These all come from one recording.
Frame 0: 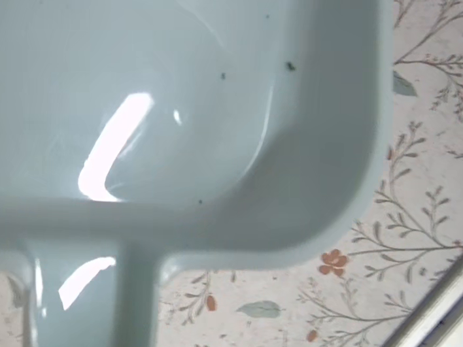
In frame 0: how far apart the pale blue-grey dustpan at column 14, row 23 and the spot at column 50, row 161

Approximately 0.026 m.

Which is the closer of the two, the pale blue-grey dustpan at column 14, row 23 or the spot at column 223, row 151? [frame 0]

That would be the pale blue-grey dustpan at column 14, row 23.

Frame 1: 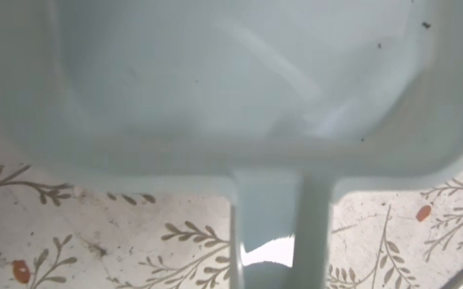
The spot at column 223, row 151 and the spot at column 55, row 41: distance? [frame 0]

About 0.044 m, straight-line.

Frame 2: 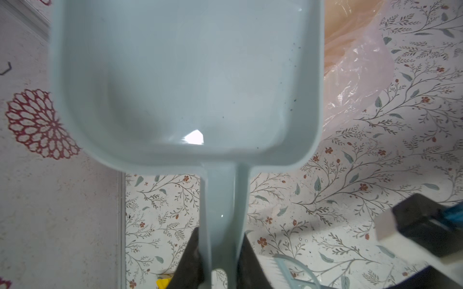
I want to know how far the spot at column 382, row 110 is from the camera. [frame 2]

Depth: 0.391 m.

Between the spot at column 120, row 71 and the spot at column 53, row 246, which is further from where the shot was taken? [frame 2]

The spot at column 53, row 246 is further away.

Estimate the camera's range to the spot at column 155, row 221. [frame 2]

It's 0.435 m away.

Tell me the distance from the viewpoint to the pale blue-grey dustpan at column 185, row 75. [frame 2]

Maybe 0.080 m.

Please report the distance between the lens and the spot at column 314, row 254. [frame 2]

Estimated at 0.334 m.

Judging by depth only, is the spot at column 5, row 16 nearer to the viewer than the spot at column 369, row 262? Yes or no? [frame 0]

Yes.

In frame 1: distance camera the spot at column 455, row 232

Roughly 0.155 m.

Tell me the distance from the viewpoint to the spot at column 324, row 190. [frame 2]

Its depth is about 0.366 m.

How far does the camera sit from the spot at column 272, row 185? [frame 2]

About 0.395 m from the camera.

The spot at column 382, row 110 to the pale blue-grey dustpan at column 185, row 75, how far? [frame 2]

roughly 0.520 m

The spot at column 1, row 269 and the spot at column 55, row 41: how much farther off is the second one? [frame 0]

0.023 m, approximately.

